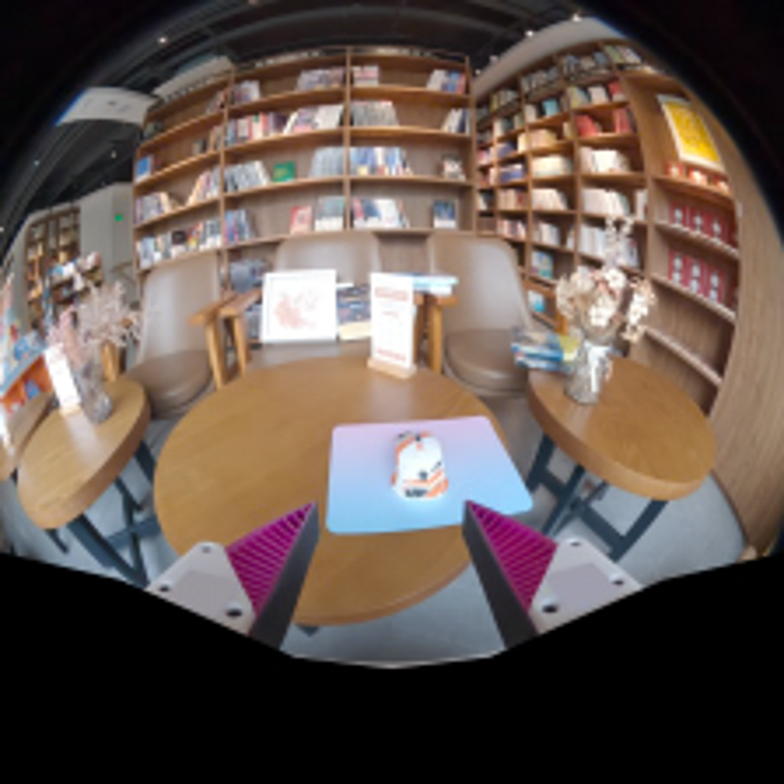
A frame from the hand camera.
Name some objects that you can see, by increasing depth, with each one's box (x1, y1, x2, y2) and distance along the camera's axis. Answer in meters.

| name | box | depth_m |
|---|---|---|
| pink and blue mouse pad | [326, 416, 532, 536] | 0.364 |
| round wooden side table | [154, 357, 504, 626] | 0.435 |
| glass flower vase | [564, 336, 612, 406] | 0.519 |
| white sign stand | [368, 273, 416, 378] | 0.600 |
| brown leather chair | [126, 252, 220, 420] | 0.939 |
| white framed picture | [262, 270, 336, 343] | 1.083 |
| brown leather chair | [252, 231, 382, 368] | 1.132 |
| brown leather chair | [427, 234, 536, 396] | 1.235 |
| book | [273, 161, 294, 182] | 1.619 |
| book | [290, 206, 312, 234] | 1.842 |
| book | [434, 200, 458, 228] | 1.874 |

